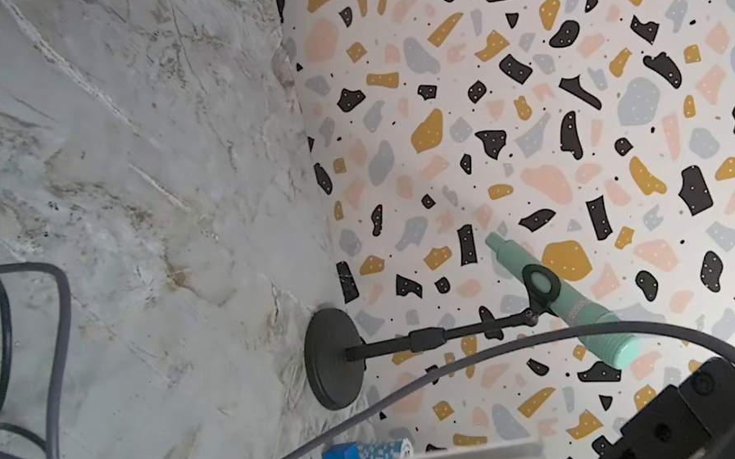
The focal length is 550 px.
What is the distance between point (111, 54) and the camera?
20.06 inches

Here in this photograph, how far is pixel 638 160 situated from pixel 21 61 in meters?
0.640

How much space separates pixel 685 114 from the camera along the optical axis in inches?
25.29

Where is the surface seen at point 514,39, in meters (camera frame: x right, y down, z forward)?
(0.201, -0.239, 0.711)

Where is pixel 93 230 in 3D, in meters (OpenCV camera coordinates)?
(-0.200, -0.001, 0.461)

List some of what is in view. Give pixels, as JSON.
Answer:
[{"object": "limp grey charging cable", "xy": [667, 327]}]

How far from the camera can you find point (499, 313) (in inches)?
29.99

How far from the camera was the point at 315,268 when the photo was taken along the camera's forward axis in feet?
2.347

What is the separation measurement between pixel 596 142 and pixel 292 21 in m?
0.464

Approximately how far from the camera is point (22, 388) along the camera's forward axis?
394mm

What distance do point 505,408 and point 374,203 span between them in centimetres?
33.0

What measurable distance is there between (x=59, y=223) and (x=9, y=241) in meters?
0.036

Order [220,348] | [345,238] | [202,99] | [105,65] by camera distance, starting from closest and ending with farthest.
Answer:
1. [105,65]
2. [220,348]
3. [202,99]
4. [345,238]

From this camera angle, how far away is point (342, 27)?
0.798 metres

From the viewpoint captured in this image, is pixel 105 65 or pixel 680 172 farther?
pixel 680 172

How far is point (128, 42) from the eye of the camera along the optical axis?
1.733 feet

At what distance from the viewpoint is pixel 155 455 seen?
0.466 meters

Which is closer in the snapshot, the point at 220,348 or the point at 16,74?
the point at 16,74
